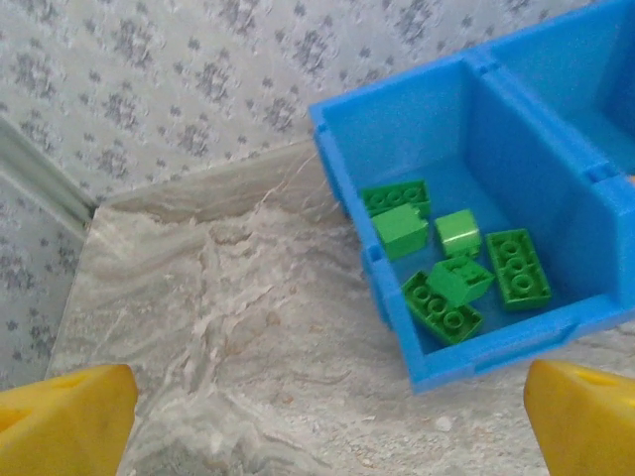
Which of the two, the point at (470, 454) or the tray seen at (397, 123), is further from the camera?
For the point at (470, 454) versus the tray seen at (397, 123), the deeper object is the tray seen at (397, 123).
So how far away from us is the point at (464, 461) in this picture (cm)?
The camera sees the point at (464, 461) at a depth of 26 cm.
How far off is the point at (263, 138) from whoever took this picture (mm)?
The distance from the camera to the point at (263, 138) is 509 mm.
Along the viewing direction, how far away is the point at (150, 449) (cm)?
In camera coordinates, the point at (150, 449) has a depth of 32 cm.
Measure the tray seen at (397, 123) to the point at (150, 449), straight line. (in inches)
Taking depth into account, the tray seen at (397, 123) and the point at (150, 449) are 14 in apart.
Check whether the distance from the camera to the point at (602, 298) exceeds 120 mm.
Yes.
